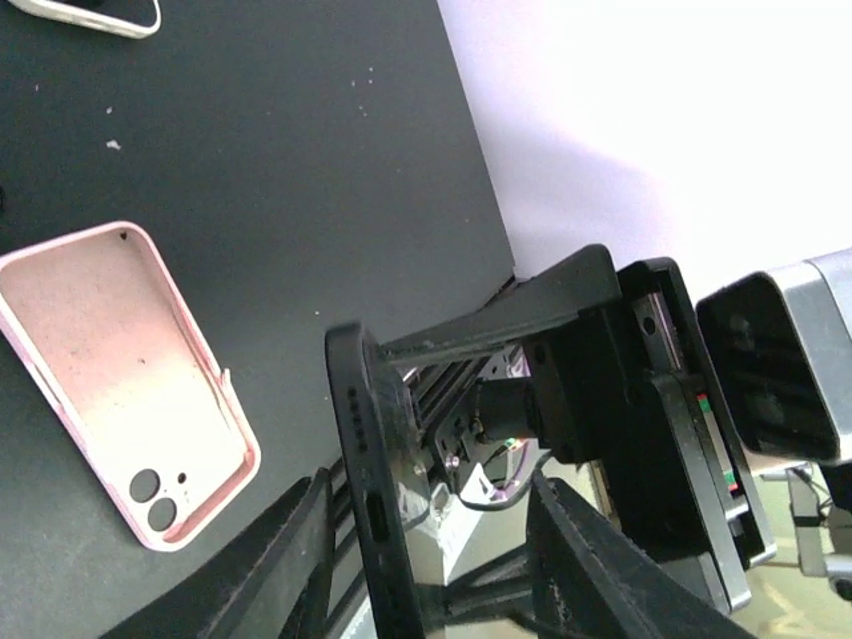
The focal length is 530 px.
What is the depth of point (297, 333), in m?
0.35
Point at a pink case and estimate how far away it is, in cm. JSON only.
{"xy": [127, 373], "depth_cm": 24.7}
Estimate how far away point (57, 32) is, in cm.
24.5
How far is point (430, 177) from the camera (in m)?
0.55
